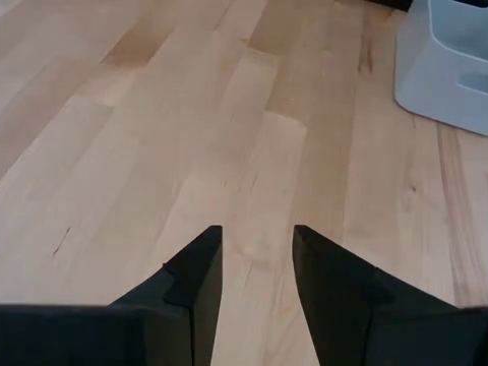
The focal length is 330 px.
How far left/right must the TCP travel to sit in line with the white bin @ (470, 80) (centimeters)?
24 centimeters to the right.

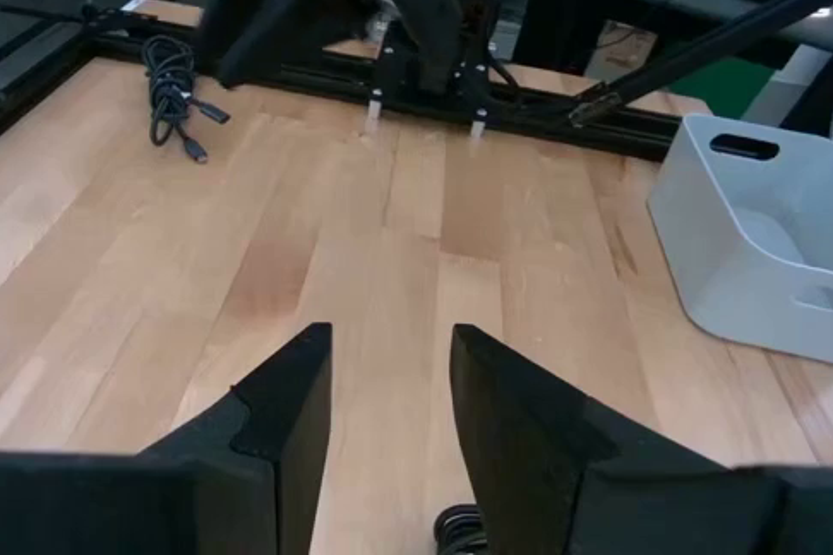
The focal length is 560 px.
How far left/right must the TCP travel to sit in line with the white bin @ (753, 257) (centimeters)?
25 centimeters to the right.

